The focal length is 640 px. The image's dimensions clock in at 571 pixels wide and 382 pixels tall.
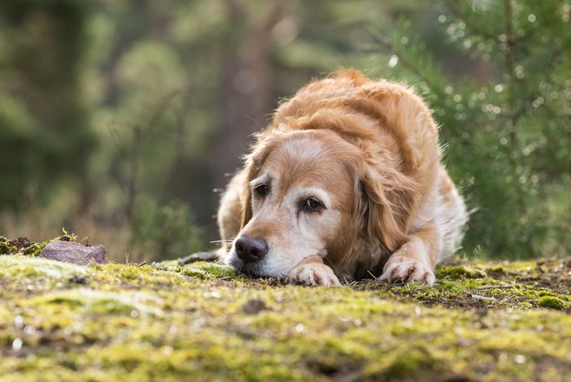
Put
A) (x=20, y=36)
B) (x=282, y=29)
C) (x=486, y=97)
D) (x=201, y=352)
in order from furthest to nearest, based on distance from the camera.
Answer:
(x=282, y=29), (x=20, y=36), (x=486, y=97), (x=201, y=352)

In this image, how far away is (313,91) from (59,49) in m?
12.2

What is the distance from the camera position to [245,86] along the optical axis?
805 inches

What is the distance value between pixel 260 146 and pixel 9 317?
2.31 metres

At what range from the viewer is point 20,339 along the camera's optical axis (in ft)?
6.69

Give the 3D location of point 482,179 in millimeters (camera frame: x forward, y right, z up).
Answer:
(5438, 1688, 101)

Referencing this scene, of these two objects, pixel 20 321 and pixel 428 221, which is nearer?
pixel 20 321

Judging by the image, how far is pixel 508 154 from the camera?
567cm

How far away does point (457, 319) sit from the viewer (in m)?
2.45

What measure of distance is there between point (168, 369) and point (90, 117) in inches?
571

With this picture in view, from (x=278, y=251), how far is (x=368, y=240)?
0.73m

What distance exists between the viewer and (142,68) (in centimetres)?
2022

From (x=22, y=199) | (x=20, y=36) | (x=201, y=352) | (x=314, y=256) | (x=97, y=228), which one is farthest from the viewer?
(x=20, y=36)

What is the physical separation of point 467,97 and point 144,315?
4210 mm

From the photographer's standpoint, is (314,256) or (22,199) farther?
(22,199)

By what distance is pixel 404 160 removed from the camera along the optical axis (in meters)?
4.35

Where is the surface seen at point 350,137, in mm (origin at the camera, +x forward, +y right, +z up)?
(4166, 426, 350)

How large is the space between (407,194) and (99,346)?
2.62m

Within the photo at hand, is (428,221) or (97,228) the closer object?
(428,221)

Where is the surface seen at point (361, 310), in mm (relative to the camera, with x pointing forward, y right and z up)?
(2454, 294, -459)

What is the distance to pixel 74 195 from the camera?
15396 millimetres

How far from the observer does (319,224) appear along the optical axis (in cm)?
385

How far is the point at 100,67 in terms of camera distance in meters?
31.3
